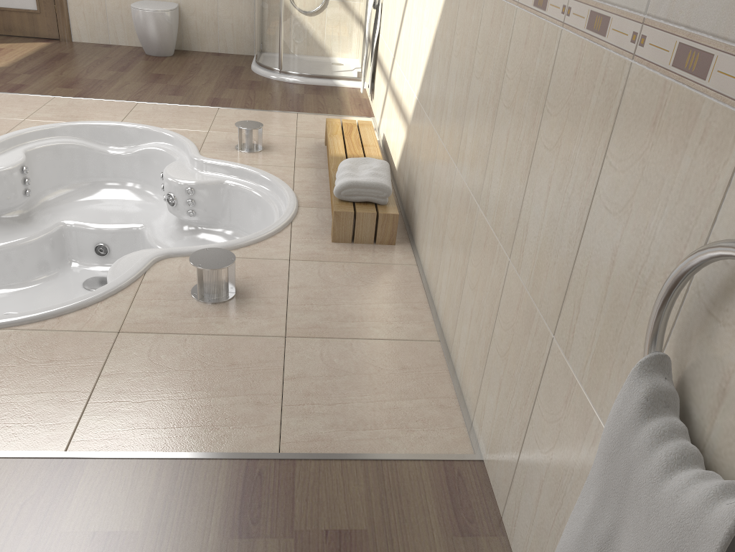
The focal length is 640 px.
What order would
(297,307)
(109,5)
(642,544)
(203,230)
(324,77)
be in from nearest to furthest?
(642,544) → (297,307) → (203,230) → (324,77) → (109,5)

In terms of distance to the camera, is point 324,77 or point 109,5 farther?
point 109,5

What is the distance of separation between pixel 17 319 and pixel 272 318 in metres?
0.75

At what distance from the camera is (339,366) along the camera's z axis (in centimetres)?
188

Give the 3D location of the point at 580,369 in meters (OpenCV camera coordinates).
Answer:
(0.36, 0.16, 1.08)

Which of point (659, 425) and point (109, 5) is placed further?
point (109, 5)

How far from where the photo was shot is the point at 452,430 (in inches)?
66.2

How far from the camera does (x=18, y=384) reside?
168 cm

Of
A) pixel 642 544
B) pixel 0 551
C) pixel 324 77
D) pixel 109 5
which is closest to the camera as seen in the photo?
pixel 642 544

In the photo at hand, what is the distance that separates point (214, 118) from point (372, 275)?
203 cm

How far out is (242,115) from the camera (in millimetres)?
3978

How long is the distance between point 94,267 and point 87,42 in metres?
2.89

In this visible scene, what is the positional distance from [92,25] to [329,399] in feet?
16.0

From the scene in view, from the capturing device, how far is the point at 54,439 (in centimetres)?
153

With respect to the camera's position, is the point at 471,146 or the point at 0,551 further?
the point at 471,146

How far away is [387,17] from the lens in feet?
12.4

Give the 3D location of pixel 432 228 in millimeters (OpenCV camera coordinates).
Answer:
(234, -170, 2296)

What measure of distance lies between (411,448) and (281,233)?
4.08 feet

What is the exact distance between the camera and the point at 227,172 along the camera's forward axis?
3190 millimetres

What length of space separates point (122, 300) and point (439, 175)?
1.14 metres

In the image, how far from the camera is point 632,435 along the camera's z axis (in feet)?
2.57

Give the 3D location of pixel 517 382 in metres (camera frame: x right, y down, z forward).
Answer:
(0.33, 0.23, 1.38)

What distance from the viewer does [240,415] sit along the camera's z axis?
65.3 inches
